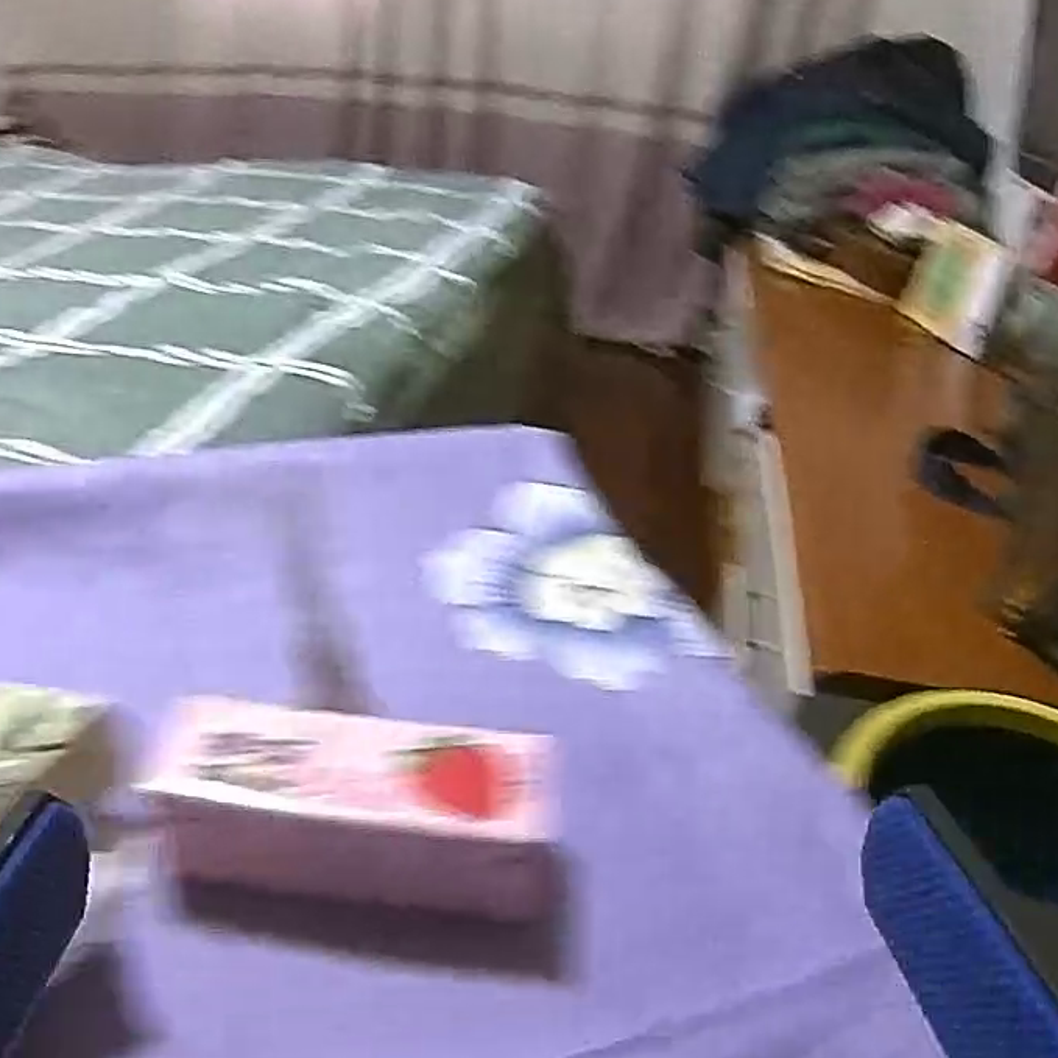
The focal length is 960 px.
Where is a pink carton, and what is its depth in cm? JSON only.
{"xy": [278, 798], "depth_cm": 27.4}
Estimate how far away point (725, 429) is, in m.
1.823
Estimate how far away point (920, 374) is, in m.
1.368
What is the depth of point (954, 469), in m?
0.988
